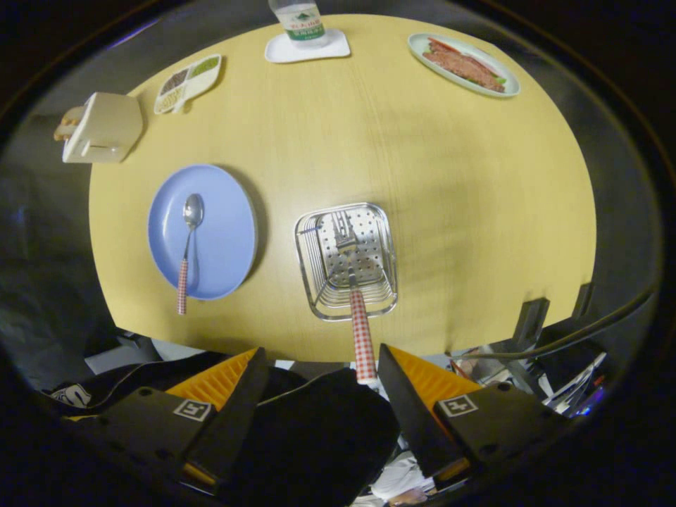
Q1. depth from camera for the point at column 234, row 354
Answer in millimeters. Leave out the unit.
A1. 319

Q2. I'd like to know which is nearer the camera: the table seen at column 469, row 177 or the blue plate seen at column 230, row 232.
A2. table

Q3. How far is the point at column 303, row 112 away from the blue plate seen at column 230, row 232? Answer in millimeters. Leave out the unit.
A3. 214

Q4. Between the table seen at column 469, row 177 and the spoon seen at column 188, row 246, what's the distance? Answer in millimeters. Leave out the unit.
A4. 406

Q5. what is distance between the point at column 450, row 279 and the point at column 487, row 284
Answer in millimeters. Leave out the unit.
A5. 61

